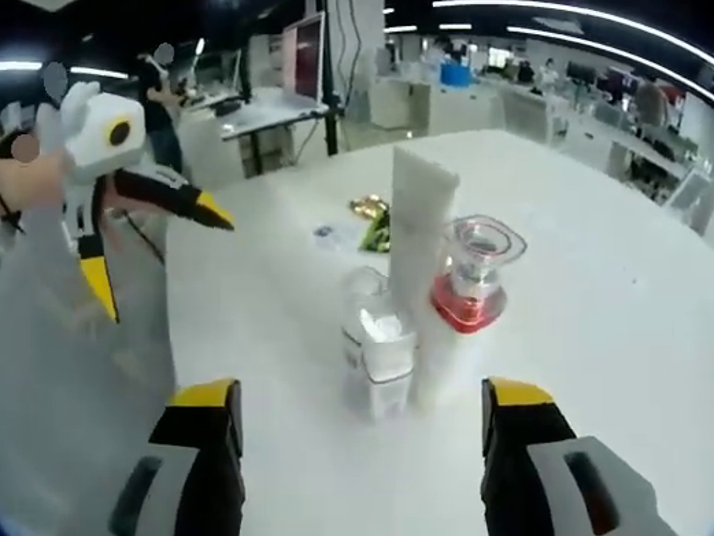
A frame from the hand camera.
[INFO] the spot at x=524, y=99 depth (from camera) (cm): 146.6
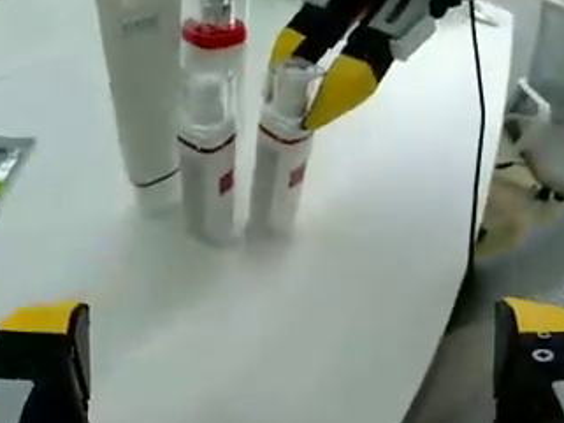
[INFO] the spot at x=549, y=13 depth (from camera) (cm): 100.3
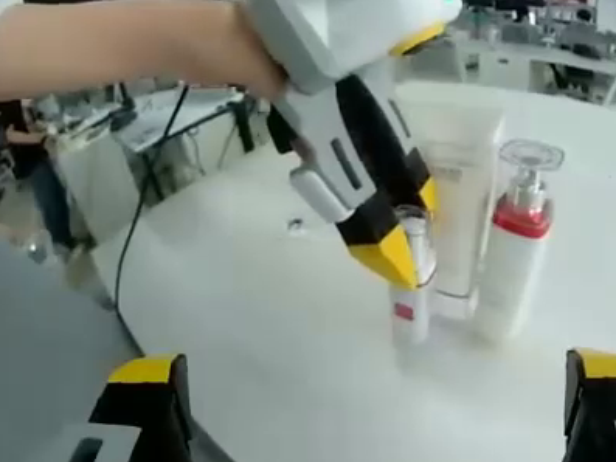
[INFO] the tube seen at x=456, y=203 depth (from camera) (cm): 20.5
